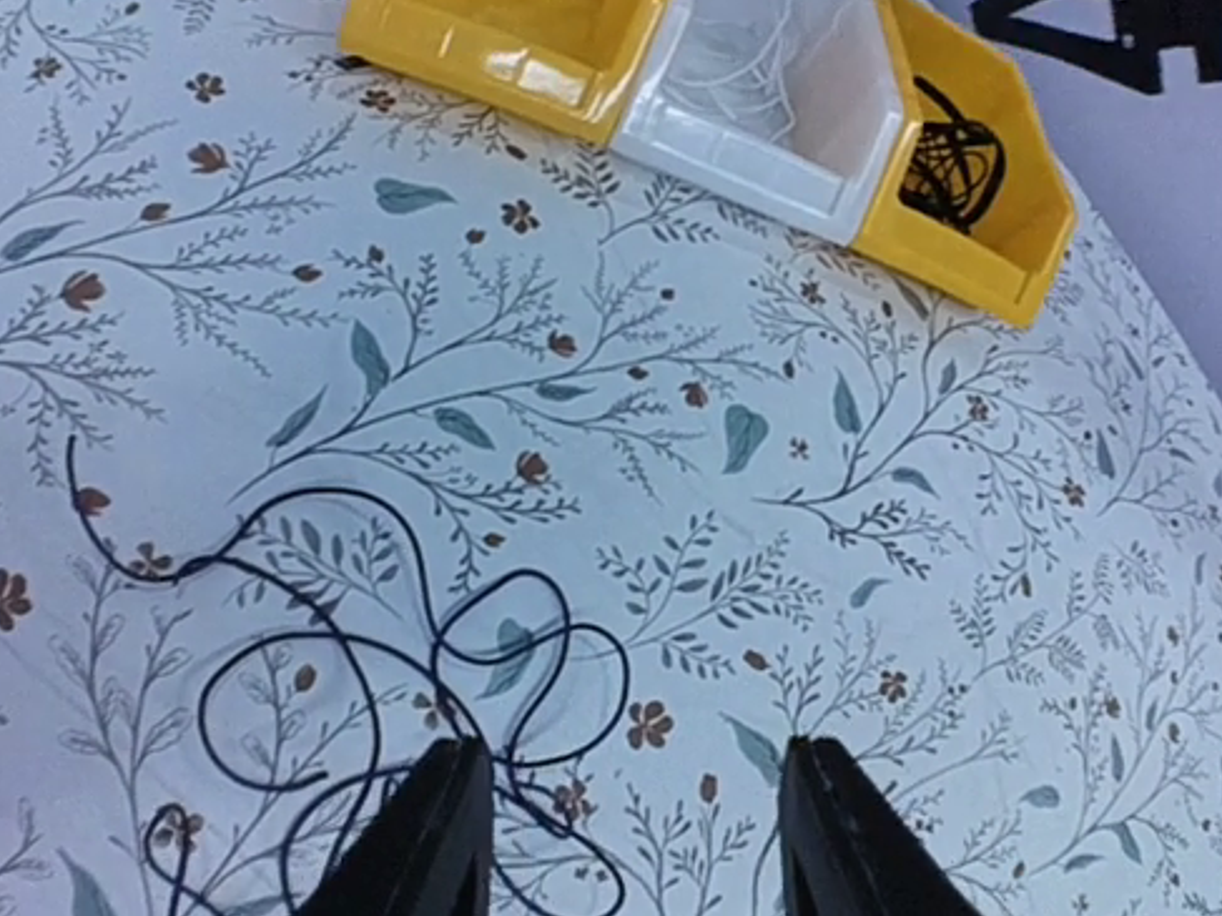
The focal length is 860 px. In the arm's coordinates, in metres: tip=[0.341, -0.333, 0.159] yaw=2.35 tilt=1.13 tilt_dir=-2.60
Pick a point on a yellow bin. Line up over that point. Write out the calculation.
Yellow bin: at (999, 264)
Where the gripper would land: (393, 825)
Gap right in the image ≈ 0.252 m
Gap up in the image ≈ 0.258 m
Image right, in the arm's axes = (cos(yaw), sin(yaw)) = (cos(2.35), sin(2.35)) = (-0.703, 0.711)
Image up, in the arm's axes = (-sin(yaw), cos(yaw)) = (-0.711, -0.703)
Move = gap right * image right + gap up * image up = 0.252 * (-0.703, 0.711) + 0.258 * (-0.711, -0.703) = (-0.361, -0.002) m
Goal = tip + move = (0.341, -0.333) + (-0.361, -0.002) = (-0.020, -0.335) m
Distance to move = sqrt((-0.361)^2 + (-0.002)^2) = 0.361 m
Lined up to begin with (within 0.02 m)? 0.361 >= 0.02, so no
